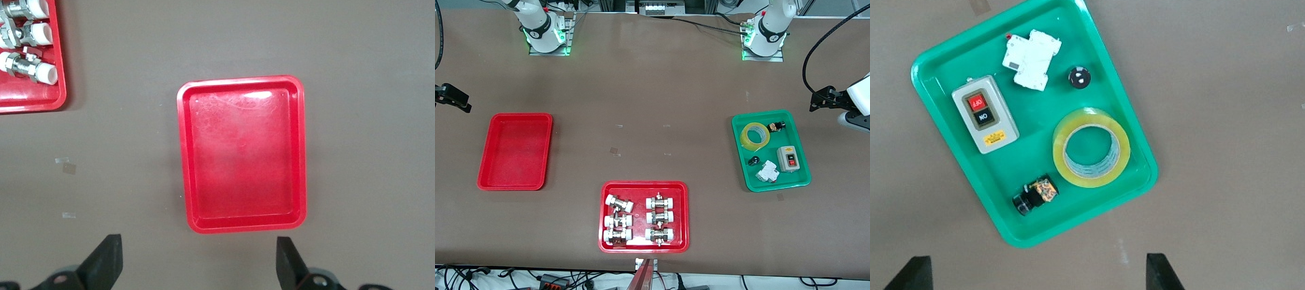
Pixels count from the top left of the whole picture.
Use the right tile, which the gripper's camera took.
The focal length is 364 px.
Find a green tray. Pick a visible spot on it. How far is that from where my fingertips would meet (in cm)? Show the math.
Where the fingertips would meet: at (1040, 261), depth ≈ 16.4 cm
Green tray: at (950, 79), depth ≈ 52.2 cm
Ahead = object depth - fingertip depth = 52.2 - 16.4 = 35.8 cm
Right of the fingertips ≈ -15.4 cm
Down from the fingertips ≈ -12.8 cm
Total distance = sqrt(ahead^2 + right^2 + down^2) = sqrt(35.8^2 + (-15.4)^2 + (-12.8)^2) = 41.0 cm
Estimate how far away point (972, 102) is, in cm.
48.3
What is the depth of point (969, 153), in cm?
53.0
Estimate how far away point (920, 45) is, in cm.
51.0
